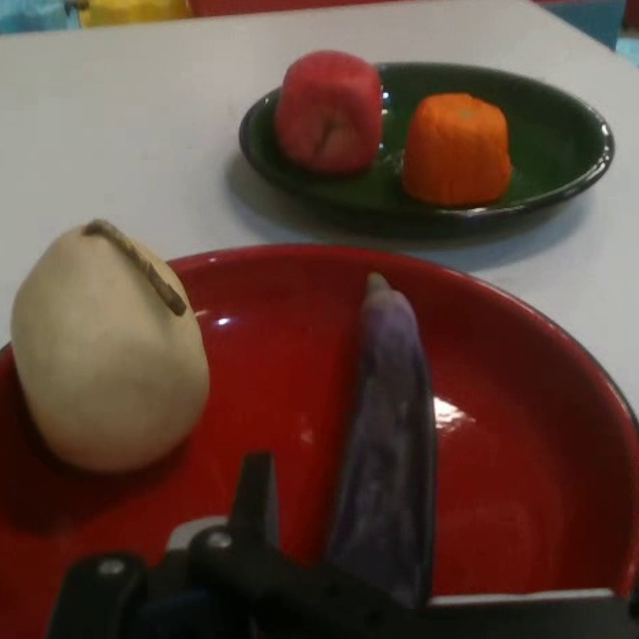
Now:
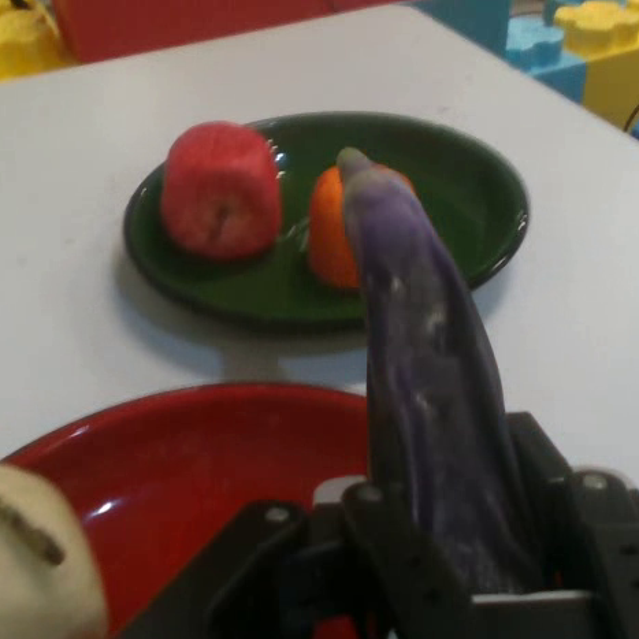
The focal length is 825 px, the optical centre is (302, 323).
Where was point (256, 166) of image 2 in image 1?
[364, 87]
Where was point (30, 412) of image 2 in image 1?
hidden
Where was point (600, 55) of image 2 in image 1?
out of view
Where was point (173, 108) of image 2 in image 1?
[290, 57]
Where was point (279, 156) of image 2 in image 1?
[385, 95]
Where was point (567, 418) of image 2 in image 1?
[625, 320]
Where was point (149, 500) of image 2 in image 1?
[243, 333]
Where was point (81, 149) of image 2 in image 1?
[205, 81]
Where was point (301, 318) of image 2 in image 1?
[391, 210]
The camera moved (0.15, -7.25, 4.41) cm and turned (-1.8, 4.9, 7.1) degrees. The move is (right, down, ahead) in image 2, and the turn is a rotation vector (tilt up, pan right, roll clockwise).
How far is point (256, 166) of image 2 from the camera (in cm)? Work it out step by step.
In image 1: (364, 87)
Lens distortion: small
With the camera's turn undone = (364, 87) rotated by (1.8, -4.9, -7.1) degrees = (262, 58)
Disparity in y = 58 − 166 = -108 px
Pixels from centre = 58 − 323 = -265 px
Depth = (focal length × move down − pixels from centre × move ahead) / disparity = (825 × (-7.25) − (-265) × 4.41) / (-108) = (-5981.25 − (-1168.65)) / (-108) = -4812.6 / (-108) = 44.6 cm
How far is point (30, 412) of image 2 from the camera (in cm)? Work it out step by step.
In image 1: hidden, so can't triangulate
Depth ≈ 38.4 cm
